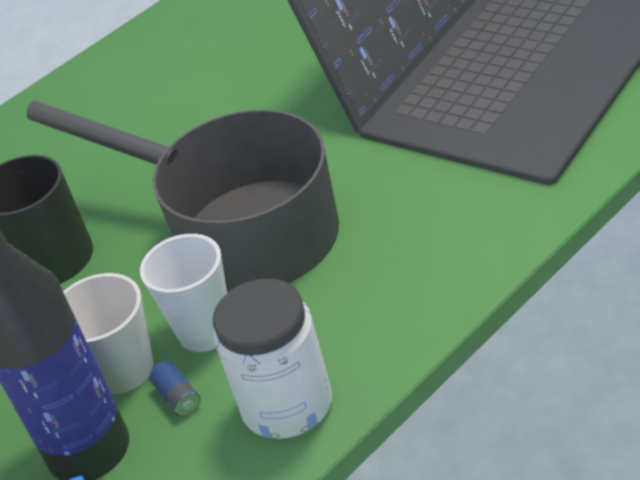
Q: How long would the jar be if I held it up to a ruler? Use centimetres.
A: 13.7
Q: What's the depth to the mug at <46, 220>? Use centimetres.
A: 117.8
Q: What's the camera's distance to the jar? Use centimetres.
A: 95.5
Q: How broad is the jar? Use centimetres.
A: 7.9
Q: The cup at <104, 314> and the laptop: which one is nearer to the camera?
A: cup
